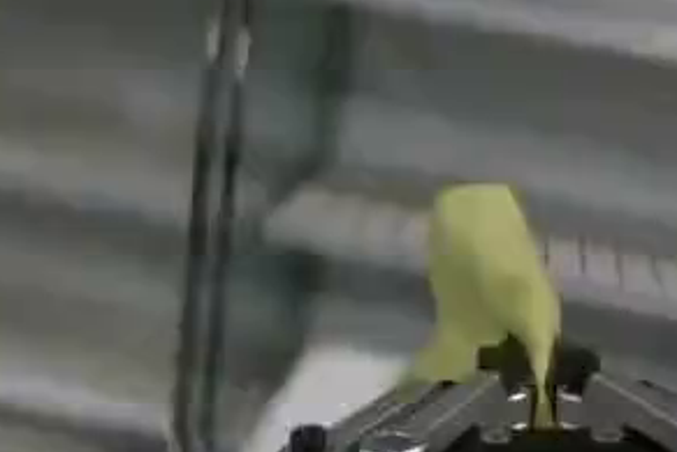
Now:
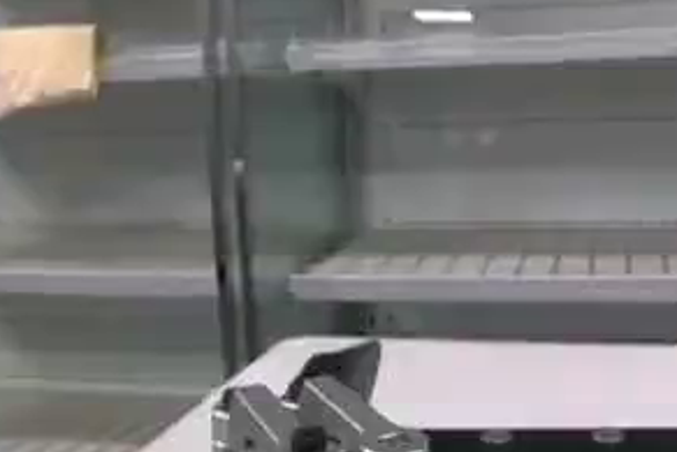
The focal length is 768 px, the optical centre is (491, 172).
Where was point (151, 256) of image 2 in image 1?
[99, 158]
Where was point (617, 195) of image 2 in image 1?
[603, 179]
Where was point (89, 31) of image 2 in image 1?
out of view
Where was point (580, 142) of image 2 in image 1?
[579, 117]
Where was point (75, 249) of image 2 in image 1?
[3, 128]
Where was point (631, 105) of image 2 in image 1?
[639, 91]
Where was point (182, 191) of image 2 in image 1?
[130, 77]
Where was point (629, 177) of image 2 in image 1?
[619, 163]
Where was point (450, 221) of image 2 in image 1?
[426, 170]
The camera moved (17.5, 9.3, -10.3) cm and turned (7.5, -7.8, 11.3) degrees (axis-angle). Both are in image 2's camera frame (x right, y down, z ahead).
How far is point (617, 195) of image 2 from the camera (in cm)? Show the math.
Match in image 1: (603, 179)
Lens distortion: small
Without the rotation = (603, 179) rotated by (-7.5, 7.8, -11.3) degrees = (723, 248)
Shift in x = 723 - 617 = 106 px
Pixels from centre = 723 - 491 = 232 px
Depth = (focal length · move right - pixels from centre · move ahead) / shift = (768 · 17.5 - 232 · (-10.3)) / 106 = (13440 - (-2389.6)) / 106 = 15829.6 / 106 = 149.3 cm
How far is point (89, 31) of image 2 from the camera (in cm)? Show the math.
Match in image 1: out of view, so can't triangulate
Estimated depth ≈ 125.0 cm
